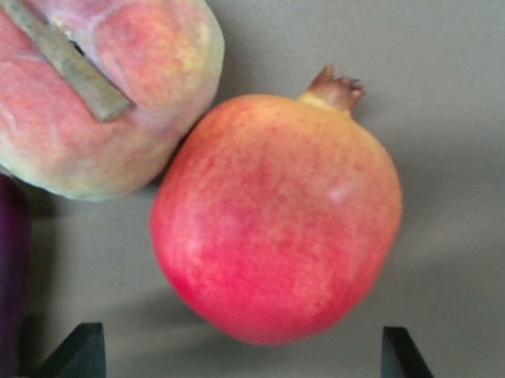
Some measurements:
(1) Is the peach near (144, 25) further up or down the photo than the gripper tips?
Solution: up
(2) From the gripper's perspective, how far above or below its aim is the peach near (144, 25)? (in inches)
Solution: up by 3.8
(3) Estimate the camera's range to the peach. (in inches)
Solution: 4.2
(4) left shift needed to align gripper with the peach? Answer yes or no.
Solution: yes
